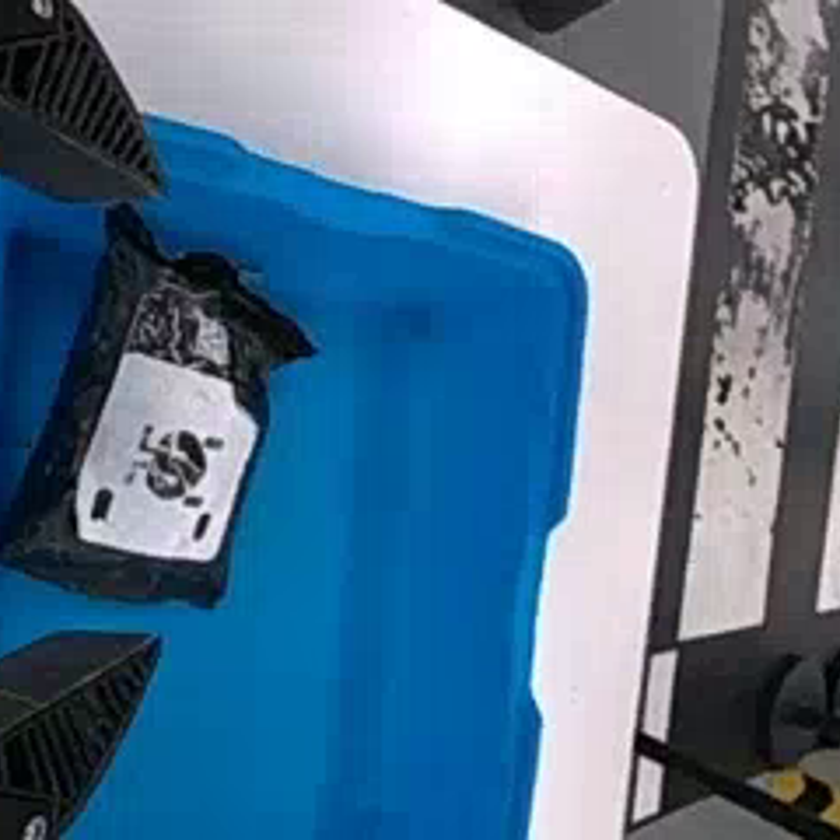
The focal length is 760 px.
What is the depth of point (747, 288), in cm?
191.5
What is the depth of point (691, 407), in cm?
180.7
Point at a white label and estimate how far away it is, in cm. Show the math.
Location: (176, 432)
Endpoints: (137, 550), (197, 371)
Span in the image = √((197 − 137)² + (550 − 371)²) = 189 px
Real span ≈ 6.5 cm
Depth = focal length × real span ÷ span in the image = 760 × 6.5 ÷ 189 = 26.1 cm
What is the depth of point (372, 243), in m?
0.28
